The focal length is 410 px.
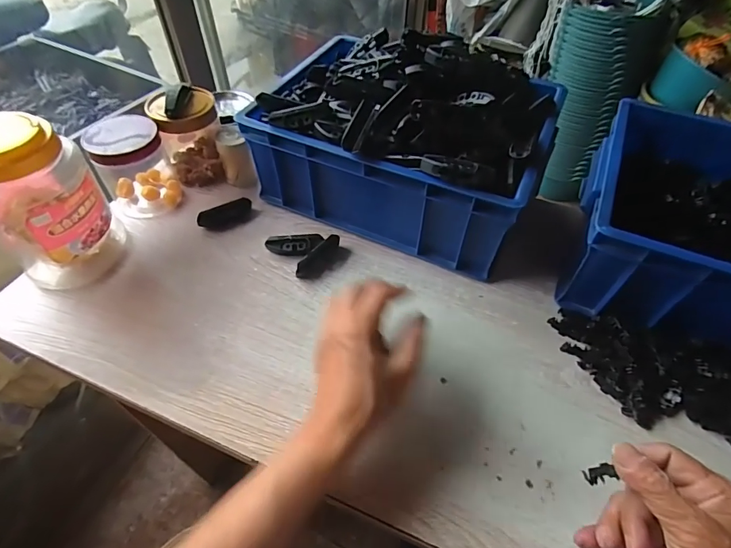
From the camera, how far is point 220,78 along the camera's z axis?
0.863 metres

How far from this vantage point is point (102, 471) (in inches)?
38.67

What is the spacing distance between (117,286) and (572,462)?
0.510 m

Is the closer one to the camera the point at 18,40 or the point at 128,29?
the point at 18,40

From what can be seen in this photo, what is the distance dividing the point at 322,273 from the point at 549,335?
0.265 m

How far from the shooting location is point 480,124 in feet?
1.453

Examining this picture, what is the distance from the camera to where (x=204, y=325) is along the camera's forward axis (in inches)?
17.73

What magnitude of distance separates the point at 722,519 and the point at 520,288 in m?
0.268

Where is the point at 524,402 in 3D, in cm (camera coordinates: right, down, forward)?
(15.5, 12.5, 40.2)

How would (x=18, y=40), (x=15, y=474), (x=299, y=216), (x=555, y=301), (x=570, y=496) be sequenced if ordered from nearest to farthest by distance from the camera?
(x=570, y=496), (x=555, y=301), (x=299, y=216), (x=15, y=474), (x=18, y=40)

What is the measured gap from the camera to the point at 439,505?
347 mm

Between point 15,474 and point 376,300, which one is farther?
point 15,474

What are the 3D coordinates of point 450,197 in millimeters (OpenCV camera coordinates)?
(87, -78, 421)

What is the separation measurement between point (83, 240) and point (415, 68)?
41.3cm

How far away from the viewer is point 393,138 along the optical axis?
0.435 metres

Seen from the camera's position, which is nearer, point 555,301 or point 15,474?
point 555,301

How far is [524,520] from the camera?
34.0cm

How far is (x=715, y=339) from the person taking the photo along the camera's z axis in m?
0.391

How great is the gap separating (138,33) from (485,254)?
1.931 m

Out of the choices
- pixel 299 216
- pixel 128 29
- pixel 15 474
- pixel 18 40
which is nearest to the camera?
pixel 299 216

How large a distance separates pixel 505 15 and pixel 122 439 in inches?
70.40

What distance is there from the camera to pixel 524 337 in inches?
17.68

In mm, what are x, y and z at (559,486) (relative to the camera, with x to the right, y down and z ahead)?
(167, 183, 356)
